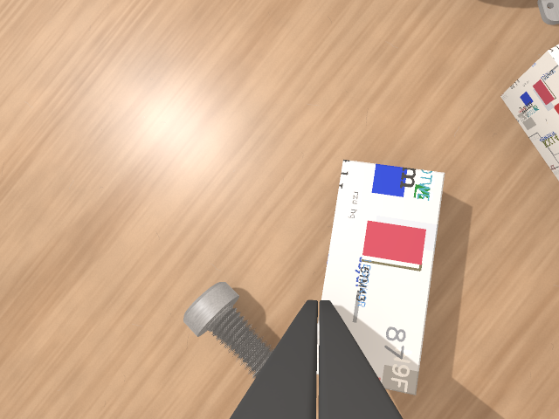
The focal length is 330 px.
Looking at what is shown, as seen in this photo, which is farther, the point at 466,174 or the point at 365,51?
the point at 365,51

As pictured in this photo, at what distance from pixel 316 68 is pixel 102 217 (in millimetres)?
173

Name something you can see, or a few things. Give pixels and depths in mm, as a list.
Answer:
- box (384, 264): 162 mm
- bolt (227, 326): 188 mm

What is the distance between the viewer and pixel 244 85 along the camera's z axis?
22.5 centimetres

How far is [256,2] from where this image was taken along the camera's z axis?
22.9cm

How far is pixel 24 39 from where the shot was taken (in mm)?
264

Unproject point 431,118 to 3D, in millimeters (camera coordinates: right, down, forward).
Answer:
(94, -56, 197)

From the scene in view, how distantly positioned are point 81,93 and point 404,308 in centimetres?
25.4

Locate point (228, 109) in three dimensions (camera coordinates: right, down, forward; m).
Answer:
(-0.033, -0.066, 0.226)

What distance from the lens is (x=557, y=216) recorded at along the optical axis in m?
0.177

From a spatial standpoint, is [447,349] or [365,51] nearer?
[447,349]

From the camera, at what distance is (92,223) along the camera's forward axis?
0.781 ft

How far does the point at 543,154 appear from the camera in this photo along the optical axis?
0.179 metres

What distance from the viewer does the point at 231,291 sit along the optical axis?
19.6 cm

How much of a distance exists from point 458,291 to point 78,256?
0.243 meters

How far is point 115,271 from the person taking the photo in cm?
23.1

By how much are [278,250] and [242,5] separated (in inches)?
6.59
